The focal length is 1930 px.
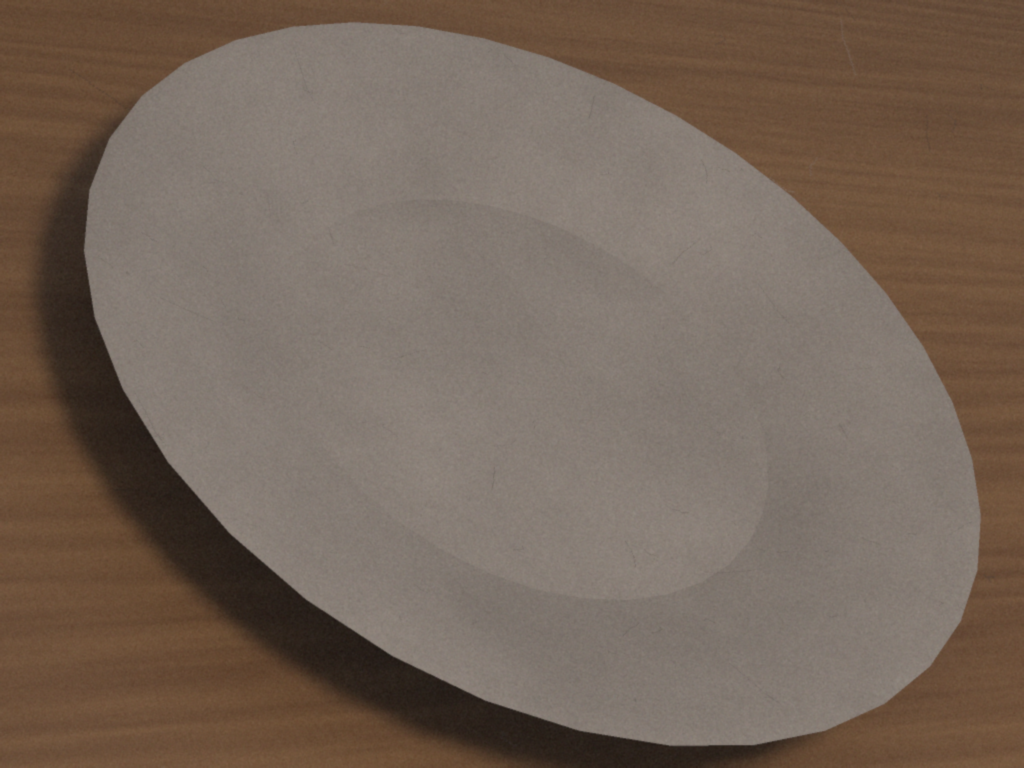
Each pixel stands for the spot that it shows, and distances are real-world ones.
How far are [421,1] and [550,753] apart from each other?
0.212 metres

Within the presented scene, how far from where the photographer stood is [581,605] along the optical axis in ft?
1.119

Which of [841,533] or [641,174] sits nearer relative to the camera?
[841,533]

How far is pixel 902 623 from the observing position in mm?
354

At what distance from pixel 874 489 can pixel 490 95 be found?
120 mm

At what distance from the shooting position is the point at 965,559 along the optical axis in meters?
0.372

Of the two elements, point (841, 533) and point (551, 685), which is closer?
point (551, 685)

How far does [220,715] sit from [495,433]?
0.286ft

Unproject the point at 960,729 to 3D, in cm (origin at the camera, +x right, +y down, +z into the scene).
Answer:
(8.5, 6.5, 36.6)

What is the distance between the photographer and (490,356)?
37.9 cm

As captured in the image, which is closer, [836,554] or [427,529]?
[427,529]

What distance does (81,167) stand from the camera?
375 millimetres

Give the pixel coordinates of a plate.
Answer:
(532, 384)

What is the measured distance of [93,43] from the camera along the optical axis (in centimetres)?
40.3

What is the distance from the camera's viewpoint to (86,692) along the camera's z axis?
0.965 feet

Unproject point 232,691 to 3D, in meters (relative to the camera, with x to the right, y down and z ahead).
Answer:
(-0.044, 0.049, 0.305)

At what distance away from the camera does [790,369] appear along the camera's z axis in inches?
16.07

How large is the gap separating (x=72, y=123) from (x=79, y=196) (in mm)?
21
